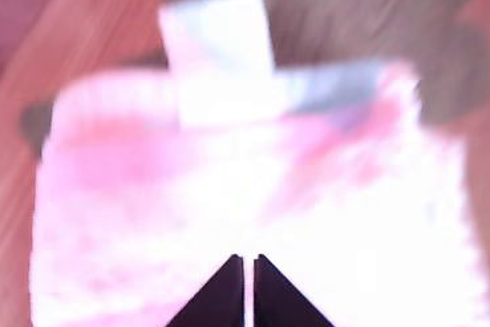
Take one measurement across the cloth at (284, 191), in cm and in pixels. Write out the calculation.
Real size: about 14.4 cm
Endpoints: (38, 190), (466, 193)
Size in pixels = sqrt((466 - 38)^2 + (193 - 190)^2) = 428 px
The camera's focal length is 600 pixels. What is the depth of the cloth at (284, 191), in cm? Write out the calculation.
Distance = focal length * real size / size in pixels = 600 * 14.4 / 428 = 20.2 cm
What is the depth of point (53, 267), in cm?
18.2
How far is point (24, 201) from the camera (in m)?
0.19
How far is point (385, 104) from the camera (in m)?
0.22
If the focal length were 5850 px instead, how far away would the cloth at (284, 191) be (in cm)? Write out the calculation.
Distance = focal length * real size / size in pixels = 5850 * 14.4 / 428 = 196.8 cm
